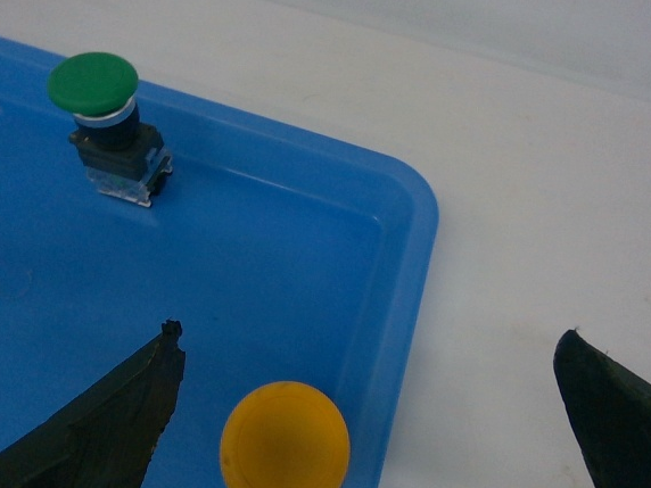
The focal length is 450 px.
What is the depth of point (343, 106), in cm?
31.9
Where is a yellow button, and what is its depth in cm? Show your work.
Pixel: (286, 441)
Edges: (221, 444), (348, 444)
Apparent size = 348 − 221 = 127 px
Actual size ≈ 3.7 cm
Depth = focal length × actual size / apparent size = 450 × 3.7 / 127 = 13.1 cm
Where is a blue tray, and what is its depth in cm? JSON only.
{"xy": [286, 239], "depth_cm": 25.3}
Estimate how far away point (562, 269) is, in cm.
26.5
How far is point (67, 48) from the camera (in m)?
0.323
